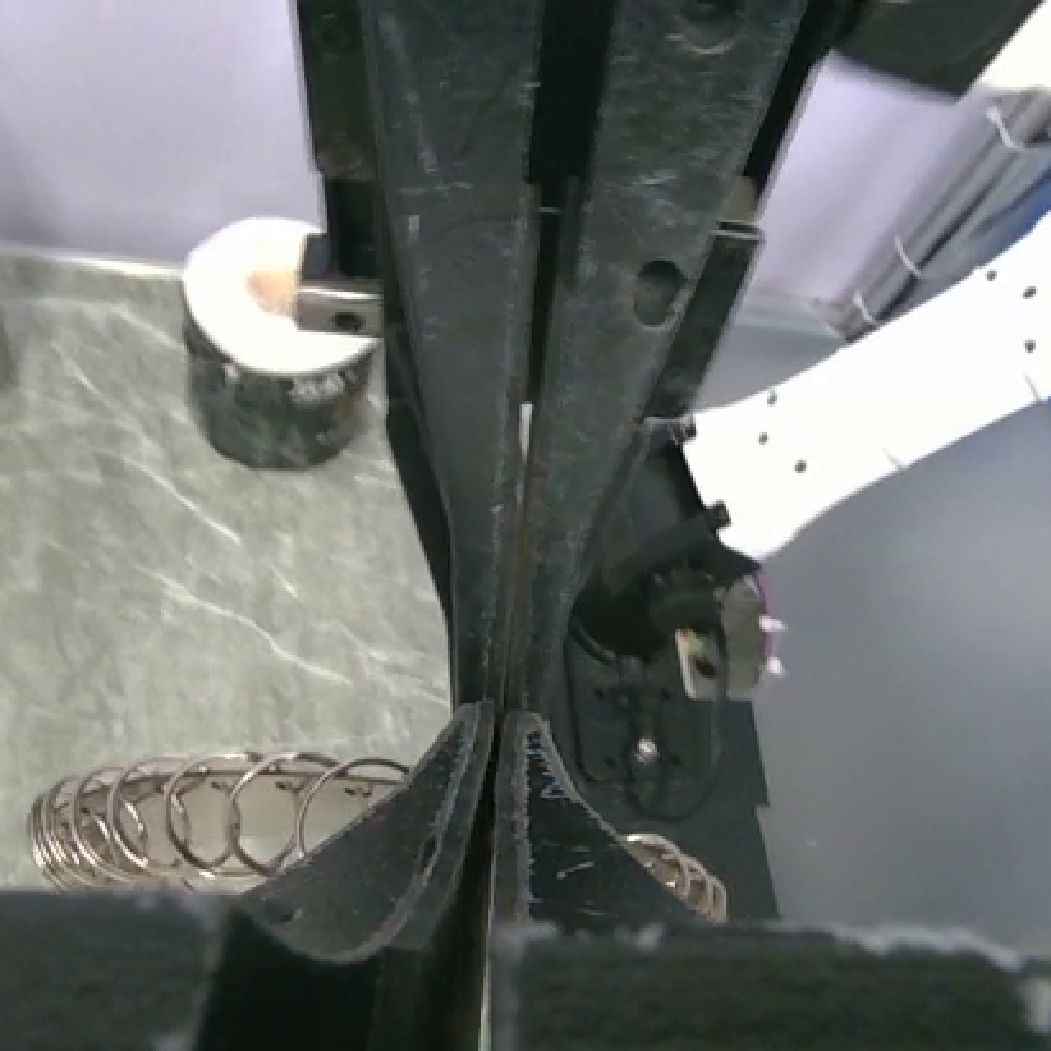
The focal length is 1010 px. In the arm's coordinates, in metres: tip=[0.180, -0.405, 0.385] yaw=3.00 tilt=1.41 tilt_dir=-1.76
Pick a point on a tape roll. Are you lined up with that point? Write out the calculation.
Tape roll: at (277, 389)
Going straight down, the gripper lands at: (320, 1034)
Error right in the image ≈ -0.065 m
Error up in the image ≈ 0.297 m
Image right, in the arm's axes = (cos(yaw), sin(yaw)) = (cos(3.00), sin(3.00)) = (-0.990, 0.141)
Image up, in the arm's axes = (-sin(yaw), cos(yaw)) = (-0.141, -0.990)
Move = error right × image right + error up × image up = -0.065 × (-0.990, 0.141) + 0.297 × (-0.141, -0.990) = (0.022, -0.303) m
Target = tip + move = (0.180, -0.405) + (0.022, -0.303) = (0.202, -0.708) m
Length of the move = √(0.022² + (-0.303)²) = 0.304 m
Lined up (within 0.02 m)? 0.304 ≥ 0.02, so no
